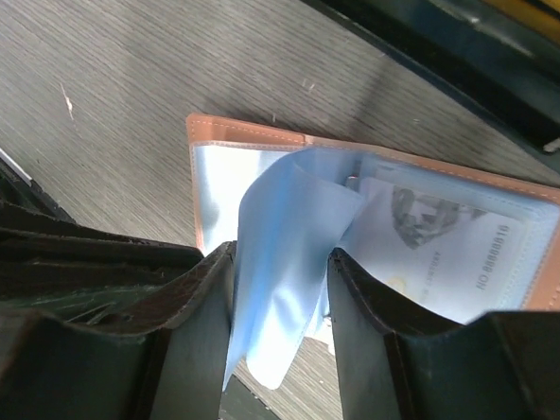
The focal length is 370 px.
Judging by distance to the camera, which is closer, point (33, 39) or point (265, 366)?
point (265, 366)

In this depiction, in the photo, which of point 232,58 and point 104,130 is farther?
point 104,130

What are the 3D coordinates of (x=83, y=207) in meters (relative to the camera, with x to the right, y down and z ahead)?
(-0.151, -0.002, 0.287)

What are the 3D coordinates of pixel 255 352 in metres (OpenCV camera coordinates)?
(-0.010, 0.061, 0.158)

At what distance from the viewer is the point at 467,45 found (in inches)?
3.12

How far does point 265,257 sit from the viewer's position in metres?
0.14

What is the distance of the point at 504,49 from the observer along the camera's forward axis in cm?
7.3

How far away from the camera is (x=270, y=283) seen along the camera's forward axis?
14.7 cm

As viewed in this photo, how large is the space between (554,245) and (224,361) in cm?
11.3

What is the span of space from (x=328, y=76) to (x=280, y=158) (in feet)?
0.12

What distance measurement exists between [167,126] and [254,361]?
0.13m

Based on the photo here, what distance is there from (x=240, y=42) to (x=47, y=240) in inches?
4.22

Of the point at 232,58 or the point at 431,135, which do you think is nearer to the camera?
the point at 431,135

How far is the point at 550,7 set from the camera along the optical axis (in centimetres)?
9.4

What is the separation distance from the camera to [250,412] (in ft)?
0.84

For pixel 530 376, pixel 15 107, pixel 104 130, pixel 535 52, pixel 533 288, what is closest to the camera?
pixel 530 376

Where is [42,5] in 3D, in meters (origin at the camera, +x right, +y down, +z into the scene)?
(-0.145, -0.125, 0.226)

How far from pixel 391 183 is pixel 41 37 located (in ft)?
0.80

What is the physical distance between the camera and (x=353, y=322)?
0.300ft

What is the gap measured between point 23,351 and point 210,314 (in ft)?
0.22

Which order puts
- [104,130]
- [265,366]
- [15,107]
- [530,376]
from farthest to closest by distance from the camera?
[15,107] > [104,130] > [265,366] > [530,376]

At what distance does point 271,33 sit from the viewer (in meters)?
0.15

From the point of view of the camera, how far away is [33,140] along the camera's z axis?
29.6 centimetres
